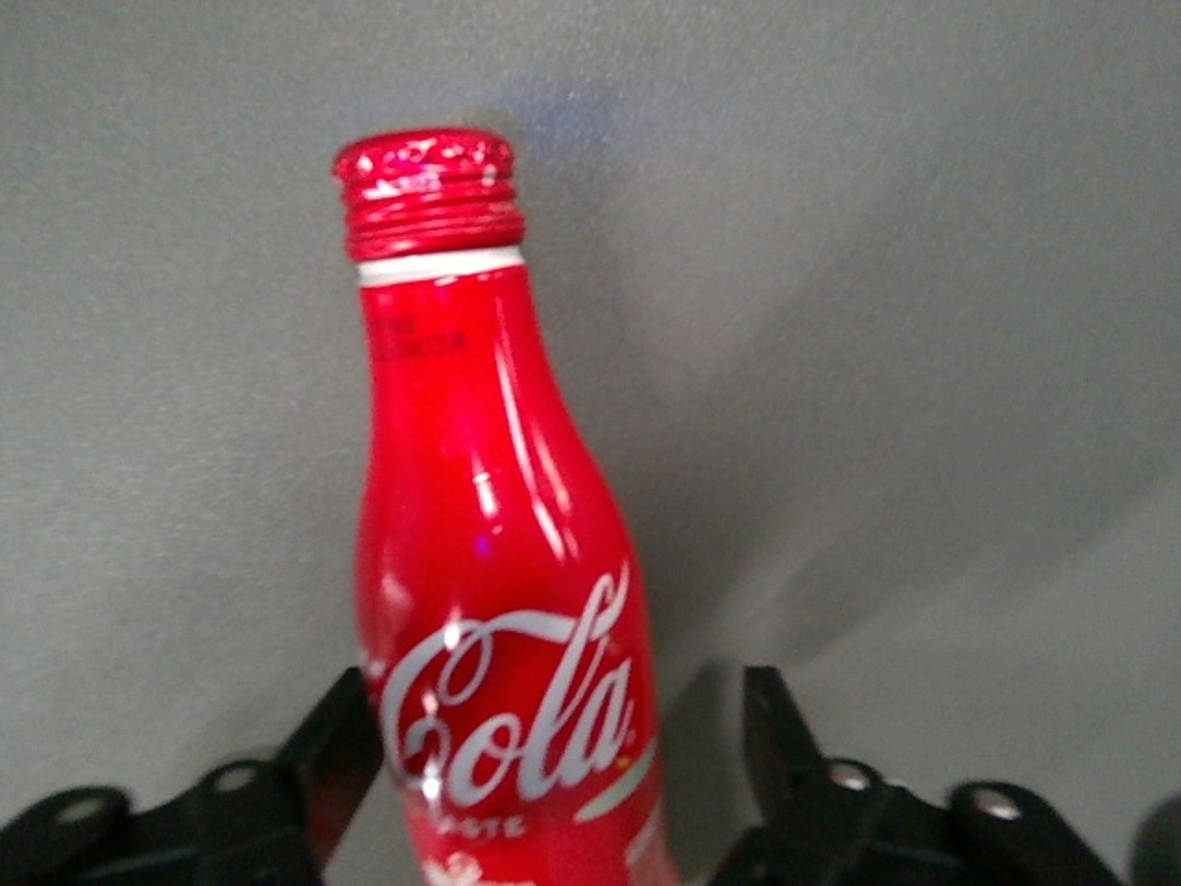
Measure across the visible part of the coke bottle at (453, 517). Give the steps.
True size ≈ 4.3 cm
Edges: (358, 529), (613, 499)
Size in pixels = √((613 − 358)² + (529 − 499)²) = 257 px
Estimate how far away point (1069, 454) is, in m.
0.161
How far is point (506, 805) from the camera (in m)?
0.111
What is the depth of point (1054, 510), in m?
0.164
